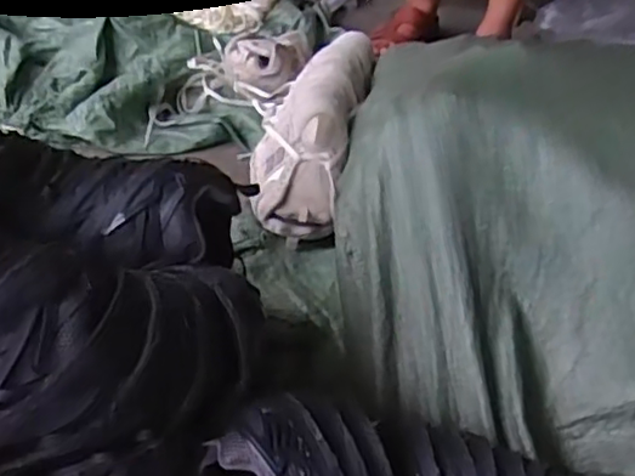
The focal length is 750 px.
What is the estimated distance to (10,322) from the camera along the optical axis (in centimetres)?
53.2

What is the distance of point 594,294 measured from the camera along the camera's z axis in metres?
0.898

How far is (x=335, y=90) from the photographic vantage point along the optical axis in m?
1.133

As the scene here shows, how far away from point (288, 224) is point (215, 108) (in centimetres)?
35.5

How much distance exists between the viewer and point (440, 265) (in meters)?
0.890

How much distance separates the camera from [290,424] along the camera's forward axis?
63.5cm

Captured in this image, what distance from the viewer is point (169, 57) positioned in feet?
4.782

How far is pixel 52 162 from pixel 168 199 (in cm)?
13.0

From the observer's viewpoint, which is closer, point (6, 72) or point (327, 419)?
point (327, 419)

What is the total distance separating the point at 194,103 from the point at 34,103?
276 mm

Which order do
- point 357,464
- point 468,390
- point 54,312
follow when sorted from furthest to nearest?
point 468,390
point 357,464
point 54,312

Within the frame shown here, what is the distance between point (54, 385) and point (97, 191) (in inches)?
8.96

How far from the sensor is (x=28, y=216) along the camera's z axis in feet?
2.172

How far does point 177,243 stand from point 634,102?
1.984ft

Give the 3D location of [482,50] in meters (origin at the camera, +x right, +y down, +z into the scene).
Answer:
(0.217, -0.246, 0.983)

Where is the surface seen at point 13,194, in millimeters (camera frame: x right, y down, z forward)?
(-273, -39, 669)

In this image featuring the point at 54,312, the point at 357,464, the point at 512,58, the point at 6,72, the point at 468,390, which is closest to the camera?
the point at 54,312

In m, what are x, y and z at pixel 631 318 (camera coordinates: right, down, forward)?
(0.369, 0.095, 0.882)

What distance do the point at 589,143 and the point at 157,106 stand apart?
29.46 inches

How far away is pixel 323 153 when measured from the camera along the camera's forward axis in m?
1.110

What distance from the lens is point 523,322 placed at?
0.924 metres

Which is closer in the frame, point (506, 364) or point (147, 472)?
point (147, 472)

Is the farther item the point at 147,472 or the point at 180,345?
the point at 147,472
